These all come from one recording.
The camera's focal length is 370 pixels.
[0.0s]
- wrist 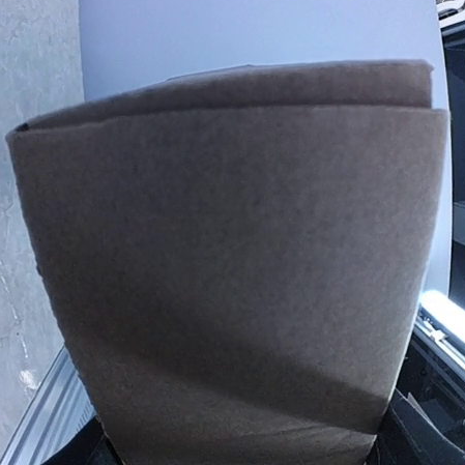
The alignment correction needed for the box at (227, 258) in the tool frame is 0.5 cm to the left and 5.7 cm up.
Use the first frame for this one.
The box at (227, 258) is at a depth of 5.6 cm.
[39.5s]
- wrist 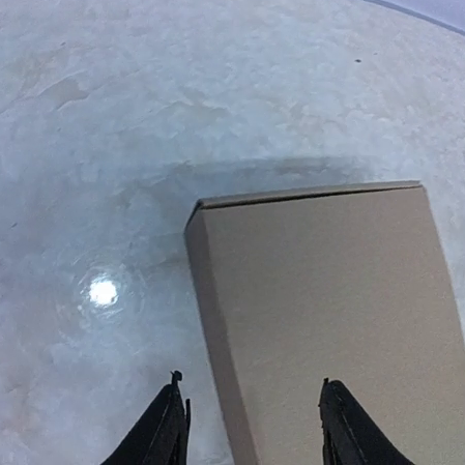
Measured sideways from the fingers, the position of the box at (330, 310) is 4.9 cm to the right.
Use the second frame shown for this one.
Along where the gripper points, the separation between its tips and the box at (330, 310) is 10.3 cm.
